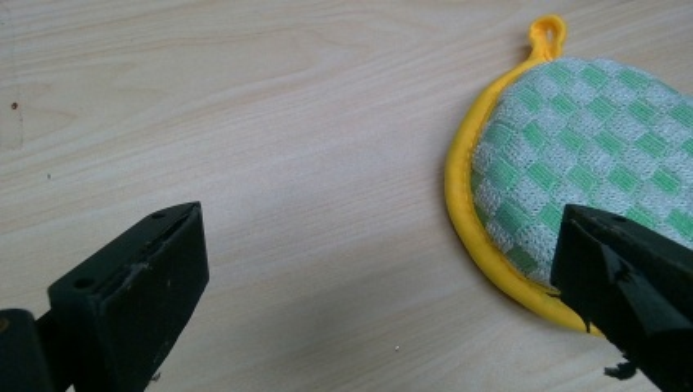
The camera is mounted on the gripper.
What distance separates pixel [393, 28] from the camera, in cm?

19.1 cm

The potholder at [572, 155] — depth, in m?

0.137 m

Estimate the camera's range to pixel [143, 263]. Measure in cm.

6.5 cm

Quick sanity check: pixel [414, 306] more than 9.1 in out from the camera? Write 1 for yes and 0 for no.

0

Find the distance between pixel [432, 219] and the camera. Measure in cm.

15.7 cm

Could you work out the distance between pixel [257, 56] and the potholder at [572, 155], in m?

0.152 m

